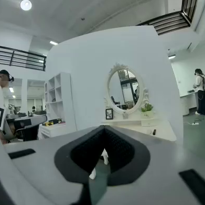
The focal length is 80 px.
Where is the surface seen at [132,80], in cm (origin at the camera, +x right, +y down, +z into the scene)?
(42.9, -31.4, 105.5)

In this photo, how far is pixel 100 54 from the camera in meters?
1.279

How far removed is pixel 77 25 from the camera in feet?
11.807

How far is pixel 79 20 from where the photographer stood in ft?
10.823

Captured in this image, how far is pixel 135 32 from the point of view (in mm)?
910

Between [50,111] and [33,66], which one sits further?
[33,66]

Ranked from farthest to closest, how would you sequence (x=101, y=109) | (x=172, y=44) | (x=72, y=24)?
(x=72, y=24) → (x=172, y=44) → (x=101, y=109)

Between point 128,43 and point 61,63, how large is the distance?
6.699ft

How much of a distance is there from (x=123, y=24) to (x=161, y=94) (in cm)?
515.1

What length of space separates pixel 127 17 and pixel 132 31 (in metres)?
4.524

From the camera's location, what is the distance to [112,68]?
3.713 ft

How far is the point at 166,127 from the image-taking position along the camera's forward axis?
677 millimetres

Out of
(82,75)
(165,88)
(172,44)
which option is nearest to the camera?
(165,88)

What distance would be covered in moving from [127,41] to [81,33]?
5.601 metres

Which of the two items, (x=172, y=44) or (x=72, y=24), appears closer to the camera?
(x=172, y=44)

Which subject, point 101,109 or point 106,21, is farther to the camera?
point 106,21

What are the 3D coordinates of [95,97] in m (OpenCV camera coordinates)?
(-0.121, -0.091, 1.400)

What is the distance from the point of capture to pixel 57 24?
295.7 cm

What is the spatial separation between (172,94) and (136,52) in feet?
2.529

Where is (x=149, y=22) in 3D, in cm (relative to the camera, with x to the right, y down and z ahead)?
(212.3, -344.5, 206.7)

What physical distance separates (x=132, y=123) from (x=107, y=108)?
439mm

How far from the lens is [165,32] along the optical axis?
178.5 cm

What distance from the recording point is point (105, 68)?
1238mm
